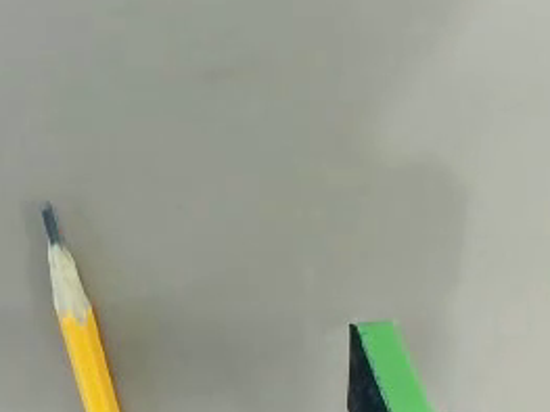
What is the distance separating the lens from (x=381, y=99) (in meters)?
0.150

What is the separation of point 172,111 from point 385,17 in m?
0.045

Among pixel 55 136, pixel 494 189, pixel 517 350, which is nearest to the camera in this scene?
pixel 55 136

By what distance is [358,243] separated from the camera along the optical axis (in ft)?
0.543

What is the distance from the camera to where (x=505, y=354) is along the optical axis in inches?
7.53

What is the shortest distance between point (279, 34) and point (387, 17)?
22mm

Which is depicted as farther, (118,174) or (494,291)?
(494,291)

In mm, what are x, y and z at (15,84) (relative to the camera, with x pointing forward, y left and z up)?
(135, 48, 23)

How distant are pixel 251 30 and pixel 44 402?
10.1 cm

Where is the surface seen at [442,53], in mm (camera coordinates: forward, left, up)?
(148, -34, 30)

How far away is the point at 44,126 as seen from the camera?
0.458 feet

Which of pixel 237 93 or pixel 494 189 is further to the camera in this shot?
pixel 494 189

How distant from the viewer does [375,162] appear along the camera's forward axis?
0.157 m

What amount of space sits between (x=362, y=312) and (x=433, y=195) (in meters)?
0.032

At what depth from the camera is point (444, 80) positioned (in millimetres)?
151

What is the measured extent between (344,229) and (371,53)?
3.9 centimetres

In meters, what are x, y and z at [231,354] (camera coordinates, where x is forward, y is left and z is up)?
(0.174, 0.010, -0.034)

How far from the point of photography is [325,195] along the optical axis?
158 millimetres

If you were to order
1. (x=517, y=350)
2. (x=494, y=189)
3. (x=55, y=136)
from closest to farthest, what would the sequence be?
1. (x=55, y=136)
2. (x=494, y=189)
3. (x=517, y=350)

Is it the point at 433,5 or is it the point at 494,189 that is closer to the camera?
the point at 433,5

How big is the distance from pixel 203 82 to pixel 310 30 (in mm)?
22

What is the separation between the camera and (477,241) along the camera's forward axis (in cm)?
17.2

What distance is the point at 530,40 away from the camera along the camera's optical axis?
15.0 cm
